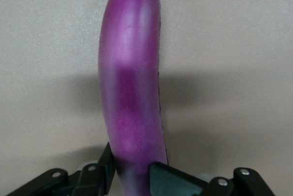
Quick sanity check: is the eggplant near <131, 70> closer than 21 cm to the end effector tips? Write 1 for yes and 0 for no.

1

